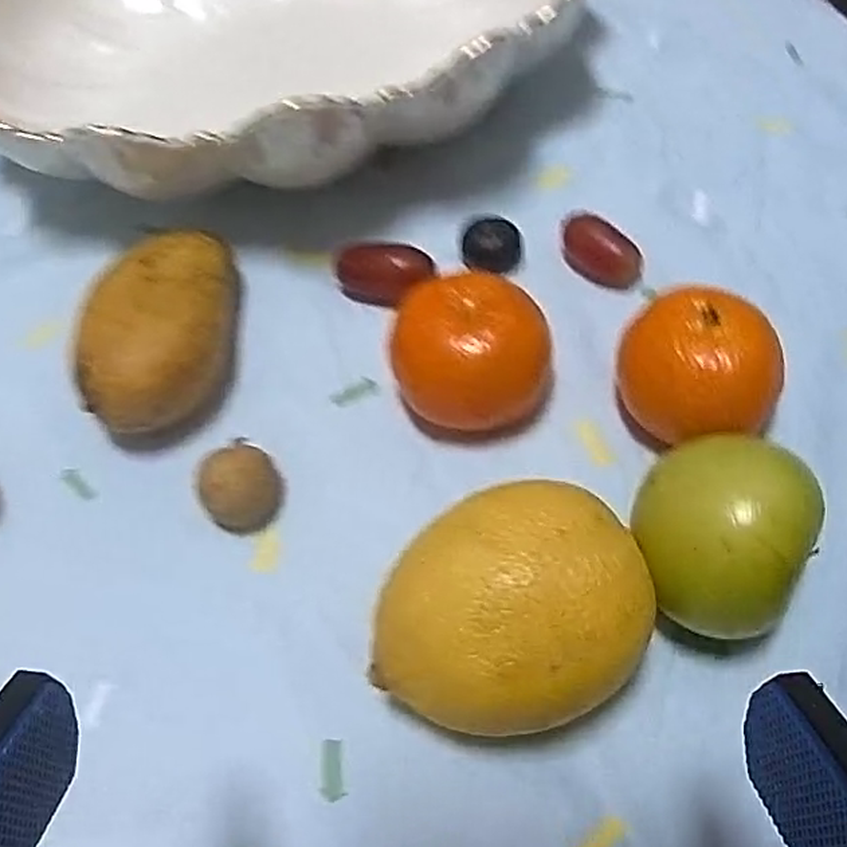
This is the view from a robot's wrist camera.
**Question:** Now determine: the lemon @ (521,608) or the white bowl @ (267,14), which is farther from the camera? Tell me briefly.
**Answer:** The white bowl, by depth.

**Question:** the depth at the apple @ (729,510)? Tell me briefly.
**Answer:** Estimated at 17 cm.

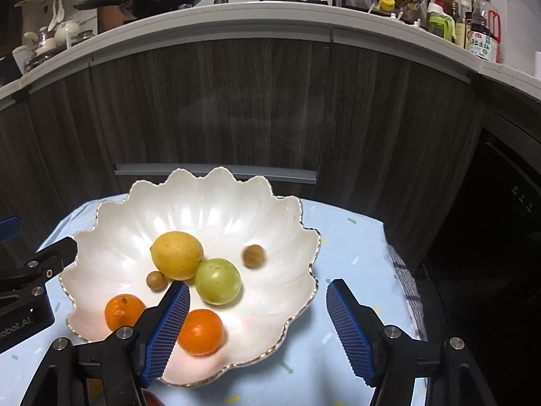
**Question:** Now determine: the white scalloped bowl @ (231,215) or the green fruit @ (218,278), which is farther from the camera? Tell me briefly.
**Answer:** The white scalloped bowl, by depth.

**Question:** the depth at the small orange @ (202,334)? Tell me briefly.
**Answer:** Estimated at 19 cm.

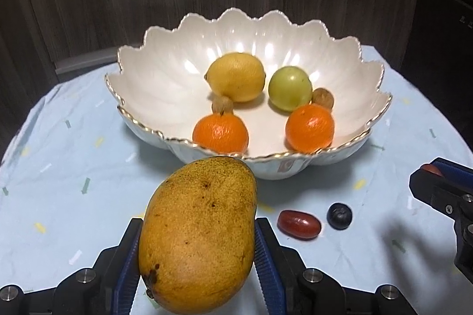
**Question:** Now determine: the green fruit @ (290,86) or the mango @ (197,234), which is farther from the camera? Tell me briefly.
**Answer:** The green fruit, by depth.

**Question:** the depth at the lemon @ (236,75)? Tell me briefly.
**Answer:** Estimated at 26 cm.

